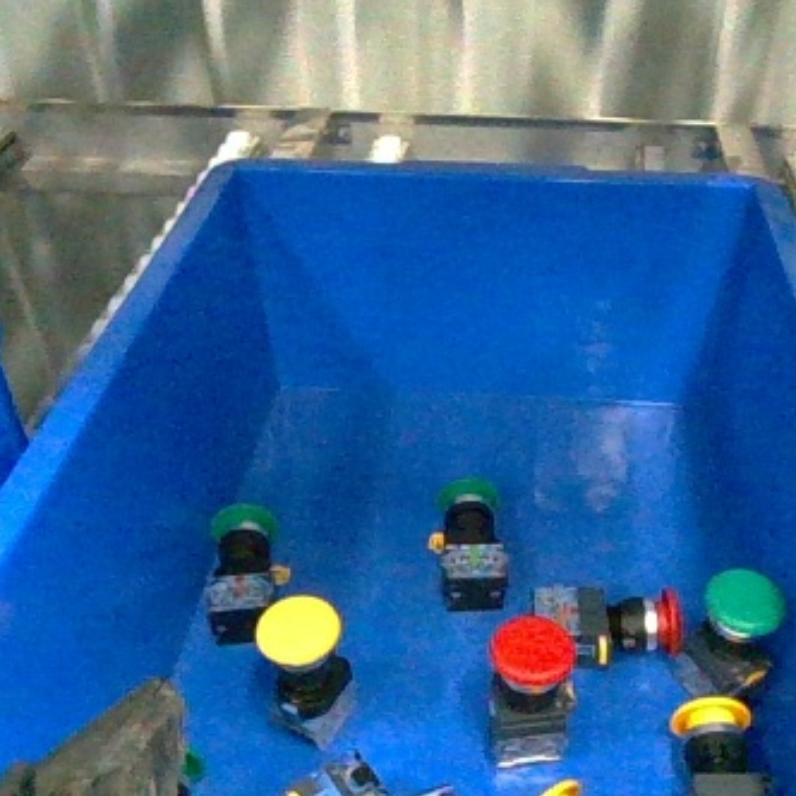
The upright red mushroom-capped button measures 0.040 m across.
